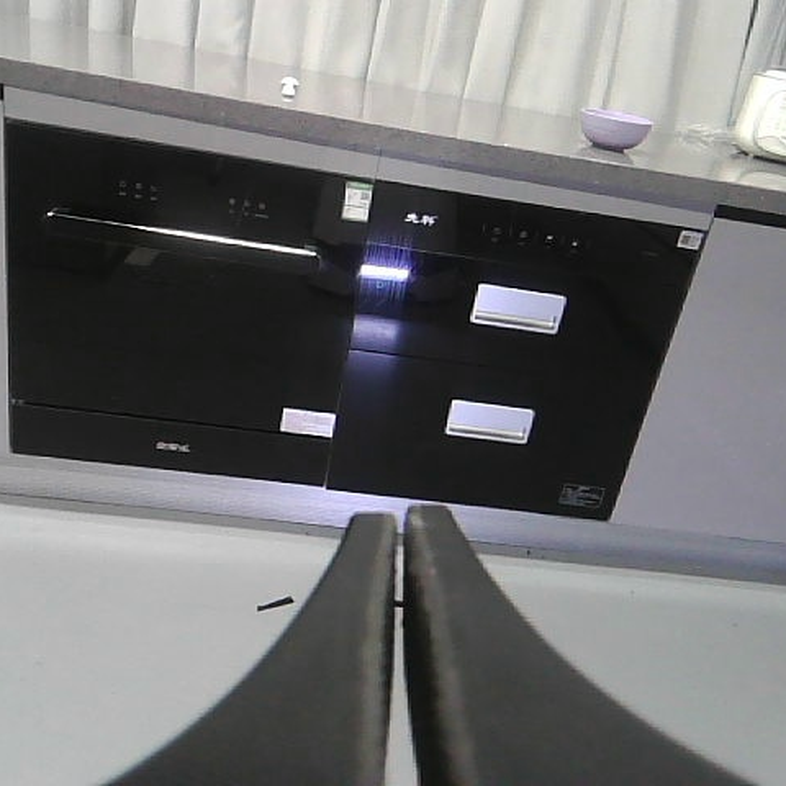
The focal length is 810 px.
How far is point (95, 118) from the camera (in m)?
1.273
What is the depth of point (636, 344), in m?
1.496
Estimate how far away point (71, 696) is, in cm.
118.3
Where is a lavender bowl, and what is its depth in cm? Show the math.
Location: (618, 125)
Opposite edges: (582, 126), (648, 137)
Size in pixels = √((648 - 582)² + (137 - 126)²) = 67 px
Actual size ≈ 11.7 cm
Distance from the camera = focal length × actual size / size in pixels = 810 × 11.7 / 67 = 141.4 cm
